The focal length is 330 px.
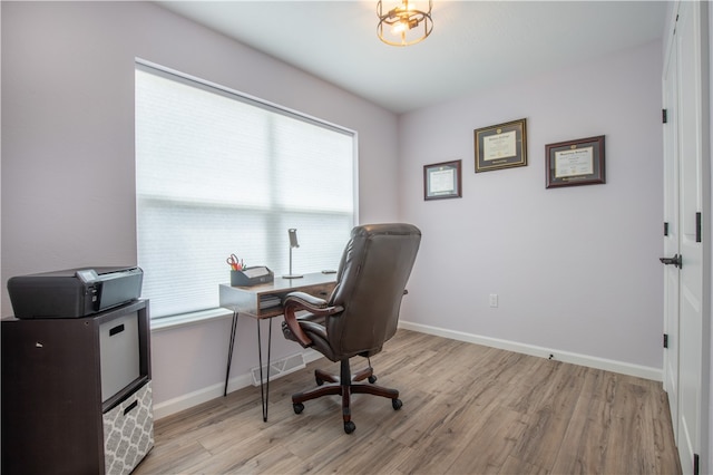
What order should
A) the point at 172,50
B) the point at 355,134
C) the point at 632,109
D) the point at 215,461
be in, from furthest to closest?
the point at 355,134 → the point at 632,109 → the point at 172,50 → the point at 215,461

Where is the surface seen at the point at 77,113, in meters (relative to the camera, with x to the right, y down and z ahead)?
(-1.42, -0.63, 1.67)

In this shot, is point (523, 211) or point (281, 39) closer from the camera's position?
point (281, 39)

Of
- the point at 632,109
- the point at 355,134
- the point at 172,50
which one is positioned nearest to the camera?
the point at 172,50

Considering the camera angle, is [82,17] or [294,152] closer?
[82,17]

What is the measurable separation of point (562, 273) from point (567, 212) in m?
0.51

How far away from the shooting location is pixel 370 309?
1.76 metres

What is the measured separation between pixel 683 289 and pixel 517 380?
4.16 ft

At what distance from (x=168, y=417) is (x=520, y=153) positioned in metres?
3.31

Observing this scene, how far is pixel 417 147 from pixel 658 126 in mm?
2006

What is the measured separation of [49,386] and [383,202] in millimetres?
2972

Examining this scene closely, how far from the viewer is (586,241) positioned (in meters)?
2.63

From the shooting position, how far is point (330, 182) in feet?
10.3

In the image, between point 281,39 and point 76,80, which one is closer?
point 76,80

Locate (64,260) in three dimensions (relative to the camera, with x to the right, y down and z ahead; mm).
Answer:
(-1442, 113, 1619)

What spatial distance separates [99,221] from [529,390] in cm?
282

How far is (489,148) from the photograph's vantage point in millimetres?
3119

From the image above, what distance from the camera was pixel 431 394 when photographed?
2.20 meters

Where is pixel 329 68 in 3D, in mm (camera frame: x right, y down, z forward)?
(-227, -1404, 2732)

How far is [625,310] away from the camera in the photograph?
2.48m

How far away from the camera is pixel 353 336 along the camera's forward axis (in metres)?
1.75

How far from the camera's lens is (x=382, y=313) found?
72.3 inches

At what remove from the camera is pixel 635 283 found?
2441 millimetres
